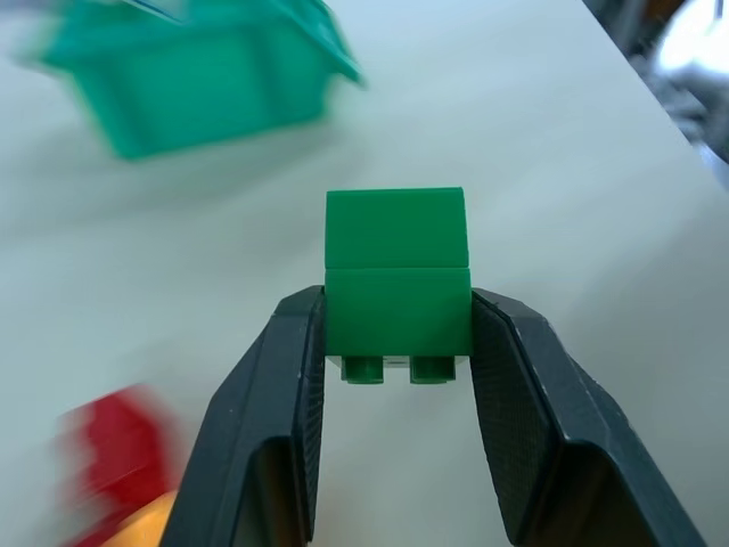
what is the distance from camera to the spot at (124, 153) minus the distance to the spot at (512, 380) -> From the camera, the spot at (124, 153) is more distant than the spot at (512, 380) by 20.0 cm.
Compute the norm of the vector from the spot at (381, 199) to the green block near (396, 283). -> Measured point to point, the spot at (381, 199) and the green block near (396, 283) are 1.9 cm apart.
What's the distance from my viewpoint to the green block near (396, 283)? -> Seen from the camera, the green block near (396, 283) lies at a depth of 9.3 cm.
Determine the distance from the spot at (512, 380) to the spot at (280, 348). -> The real-world distance between the spot at (512, 380) and the spot at (280, 348) is approximately 3.6 cm.
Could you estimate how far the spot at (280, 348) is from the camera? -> The distance between the lens and the spot at (280, 348) is 6.9 cm.
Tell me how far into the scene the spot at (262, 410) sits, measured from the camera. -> Relative to the camera, the spot at (262, 410) sits at a depth of 6.0 cm.
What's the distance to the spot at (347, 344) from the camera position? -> The z-distance from the camera to the spot at (347, 344) is 9.2 cm.
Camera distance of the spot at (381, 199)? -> Seen from the camera, the spot at (381, 199) lies at a depth of 9.9 cm.
